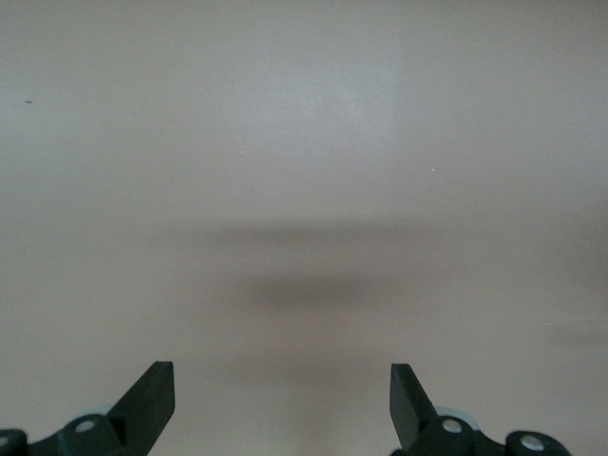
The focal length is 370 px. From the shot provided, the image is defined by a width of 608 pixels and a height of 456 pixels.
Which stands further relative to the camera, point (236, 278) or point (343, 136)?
point (236, 278)

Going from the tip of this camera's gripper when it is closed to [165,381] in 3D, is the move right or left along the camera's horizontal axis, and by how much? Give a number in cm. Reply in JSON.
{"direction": "left", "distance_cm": 4.6}

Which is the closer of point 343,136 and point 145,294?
point 343,136

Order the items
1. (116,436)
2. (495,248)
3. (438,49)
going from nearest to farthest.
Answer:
(116,436) → (438,49) → (495,248)

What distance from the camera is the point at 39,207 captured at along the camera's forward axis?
55.8cm

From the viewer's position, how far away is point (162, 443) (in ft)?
2.083

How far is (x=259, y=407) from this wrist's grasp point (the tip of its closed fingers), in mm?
512

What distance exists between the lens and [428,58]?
0.503m

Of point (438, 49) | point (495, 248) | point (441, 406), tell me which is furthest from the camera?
point (441, 406)

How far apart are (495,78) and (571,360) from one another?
0.456m

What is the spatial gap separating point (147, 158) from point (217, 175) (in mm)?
105

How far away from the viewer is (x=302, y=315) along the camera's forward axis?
582mm

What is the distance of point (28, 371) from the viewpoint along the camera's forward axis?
0.613 m

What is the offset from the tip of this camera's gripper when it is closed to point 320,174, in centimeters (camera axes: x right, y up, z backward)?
(3.0, 14.6, -37.4)

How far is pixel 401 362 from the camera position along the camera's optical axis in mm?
592

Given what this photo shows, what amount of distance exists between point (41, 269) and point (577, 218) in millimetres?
825

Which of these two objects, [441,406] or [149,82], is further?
[441,406]

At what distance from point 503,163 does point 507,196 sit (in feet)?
0.158

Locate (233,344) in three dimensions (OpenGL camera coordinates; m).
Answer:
(-0.119, -0.182, -0.594)

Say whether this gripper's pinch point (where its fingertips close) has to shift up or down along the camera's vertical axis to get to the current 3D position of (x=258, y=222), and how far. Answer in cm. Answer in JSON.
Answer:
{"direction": "up", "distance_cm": 7.6}

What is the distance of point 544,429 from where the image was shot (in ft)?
2.002

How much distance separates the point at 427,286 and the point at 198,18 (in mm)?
509

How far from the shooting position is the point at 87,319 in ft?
1.942

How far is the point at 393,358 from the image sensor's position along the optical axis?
591 mm

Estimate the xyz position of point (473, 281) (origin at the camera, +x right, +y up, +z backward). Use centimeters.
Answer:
(25.6, -7.6, -56.4)

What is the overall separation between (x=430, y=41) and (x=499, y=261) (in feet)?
1.096

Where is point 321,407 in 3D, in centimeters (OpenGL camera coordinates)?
(2.4, -29.2, -61.2)
